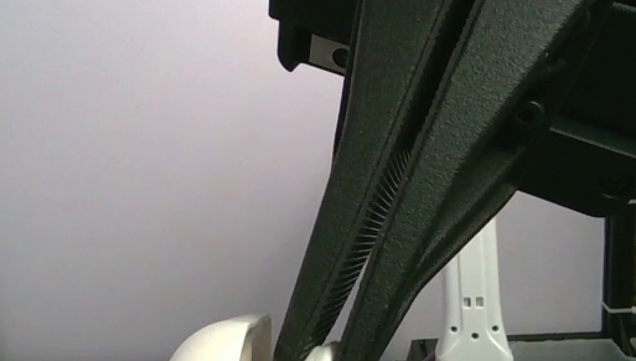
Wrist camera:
Please compute the straight-line distance between point [117, 182] and point [169, 295]. In centimeters, please.
=> 19.5 cm.
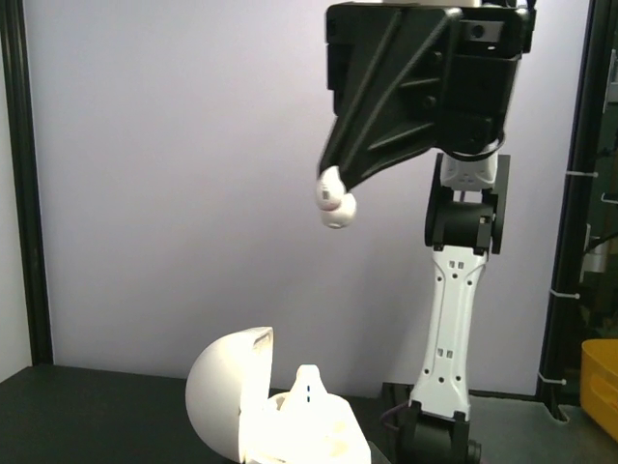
Please compute the straight-line distance between point [493, 405] and point [457, 210]. In centimeters, please.
=> 44.9 cm.
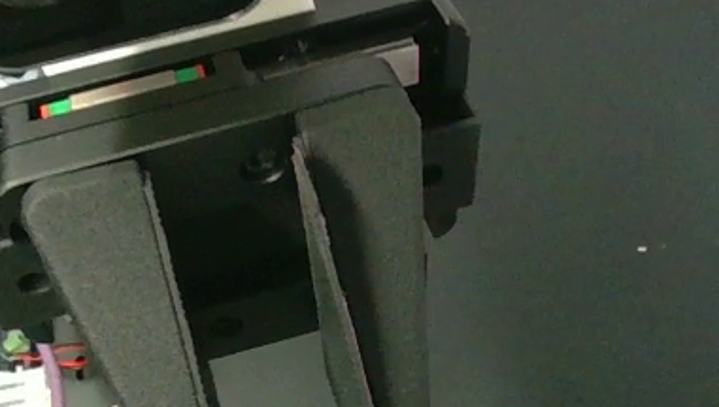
Please compute the straight-line distance between point [580, 170] and point [0, 249]. In centimeters, please.
=> 51.1 cm.
